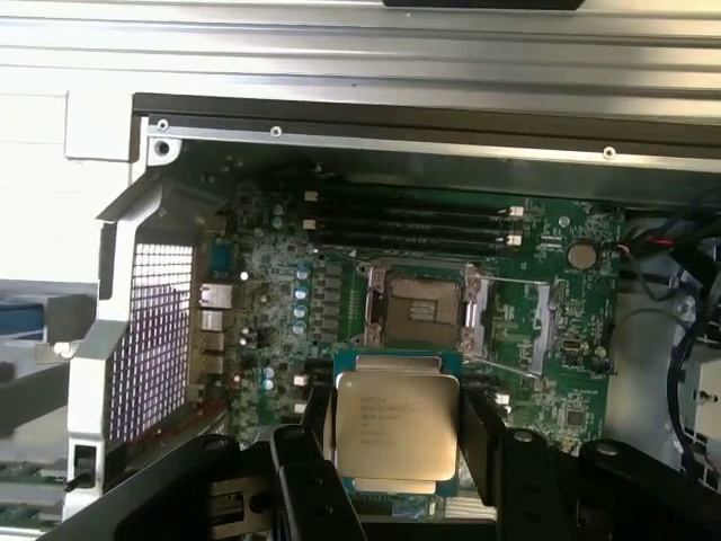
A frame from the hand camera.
<question>Please determine how far apart point (159, 159) and point (259, 427) are.
(1) 152.1 cm (2) 43.2 cm (3) 23.0 cm (4) 81.1 cm</question>
<answer>(3) 23.0 cm</answer>
<question>For my depth test, please say which of point (640, 274) and point (202, 220) is the farther object.
(1) point (640, 274) (2) point (202, 220)</question>
<answer>(1) point (640, 274)</answer>
<question>Of the two, point (183, 282) and point (259, 427), which is closest to the camera?
(1) point (183, 282) (2) point (259, 427)</question>
<answer>(1) point (183, 282)</answer>
<question>From this vantage point, how far off is point (159, 159)?
(1) 37.9 cm (2) 19.6 cm</question>
<answer>(2) 19.6 cm</answer>
<question>Say the depth of point (222, 409).
(1) 16.7 cm (2) 4.0 cm (3) 34.0 cm (4) 8.2 cm</question>
<answer>(3) 34.0 cm</answer>
<question>What's the depth to point (274, 35)?
(1) 73.7 cm (2) 8.3 cm (3) 17.1 cm (4) 35.5 cm</question>
<answer>(4) 35.5 cm</answer>
<question>What's the distance between point (222, 409) and point (274, 35)?
(1) 19.0 cm (2) 30.0 cm (3) 12.0 cm (4) 47.4 cm</question>
<answer>(2) 30.0 cm</answer>
